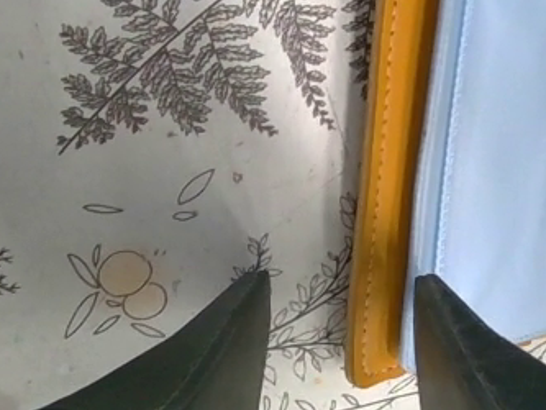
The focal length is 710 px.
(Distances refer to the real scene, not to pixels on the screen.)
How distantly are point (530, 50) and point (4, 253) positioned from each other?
0.113 m

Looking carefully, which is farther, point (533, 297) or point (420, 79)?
point (533, 297)

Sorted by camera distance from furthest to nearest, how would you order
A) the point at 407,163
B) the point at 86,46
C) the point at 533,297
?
the point at 533,297 > the point at 407,163 > the point at 86,46

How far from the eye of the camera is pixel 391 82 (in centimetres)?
14.2

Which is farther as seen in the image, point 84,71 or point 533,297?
point 533,297

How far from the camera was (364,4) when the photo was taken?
142 mm

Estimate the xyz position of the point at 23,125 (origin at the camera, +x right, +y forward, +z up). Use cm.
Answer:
(-4.3, 12.9, 1.4)

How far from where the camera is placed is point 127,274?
14.3 cm

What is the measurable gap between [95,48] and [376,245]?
0.226 feet

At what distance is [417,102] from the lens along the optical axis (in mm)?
145

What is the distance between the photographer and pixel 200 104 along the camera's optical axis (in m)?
0.138

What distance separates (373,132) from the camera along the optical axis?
146 millimetres

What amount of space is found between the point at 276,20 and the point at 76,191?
0.050 metres

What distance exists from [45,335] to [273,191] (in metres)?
0.052

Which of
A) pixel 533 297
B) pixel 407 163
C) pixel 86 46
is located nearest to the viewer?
pixel 86 46

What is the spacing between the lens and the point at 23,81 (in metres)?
0.126

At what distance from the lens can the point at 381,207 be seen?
150mm

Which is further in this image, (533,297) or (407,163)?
(533,297)

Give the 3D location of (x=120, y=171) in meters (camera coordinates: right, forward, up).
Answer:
(-0.028, 0.136, 0.006)

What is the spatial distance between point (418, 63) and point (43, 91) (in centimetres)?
7.2

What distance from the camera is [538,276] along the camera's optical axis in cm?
16.8

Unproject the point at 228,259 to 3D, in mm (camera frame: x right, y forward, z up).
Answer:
(-9, 149, -11)

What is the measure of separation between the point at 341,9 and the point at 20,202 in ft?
0.234
